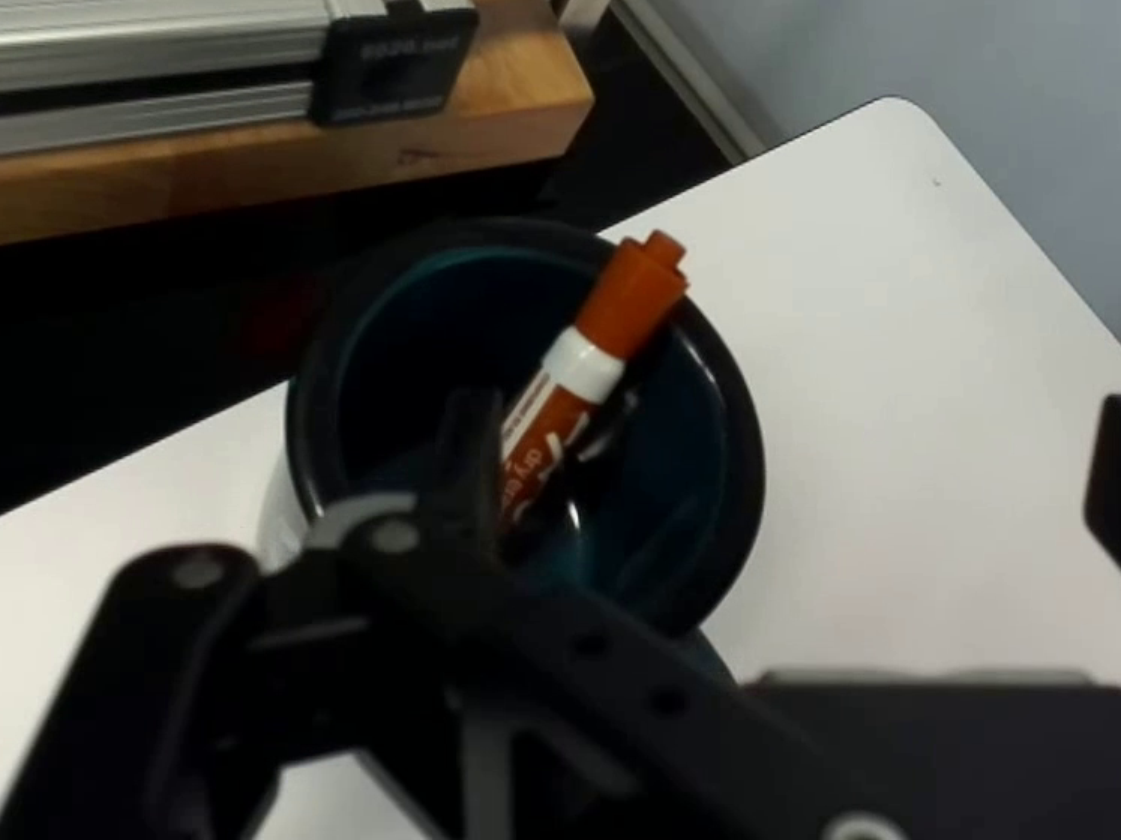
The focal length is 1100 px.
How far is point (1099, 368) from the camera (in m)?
0.439
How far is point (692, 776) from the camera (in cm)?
7.5
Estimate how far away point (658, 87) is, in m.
1.561
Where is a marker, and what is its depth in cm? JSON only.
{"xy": [632, 297], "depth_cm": 23.5}
